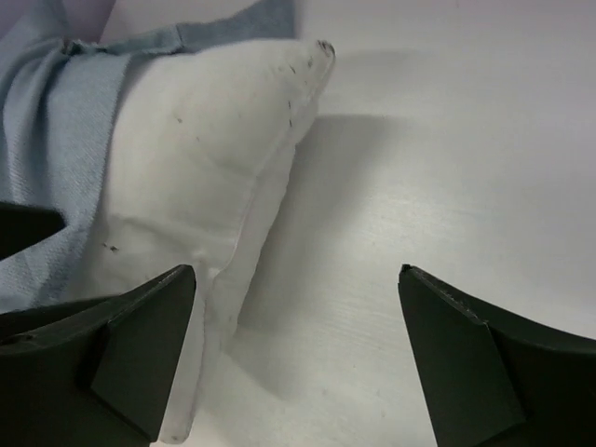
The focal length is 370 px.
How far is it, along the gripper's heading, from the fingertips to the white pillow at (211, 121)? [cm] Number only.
15.3
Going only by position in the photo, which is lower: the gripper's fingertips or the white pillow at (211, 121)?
the gripper's fingertips
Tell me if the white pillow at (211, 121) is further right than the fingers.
no
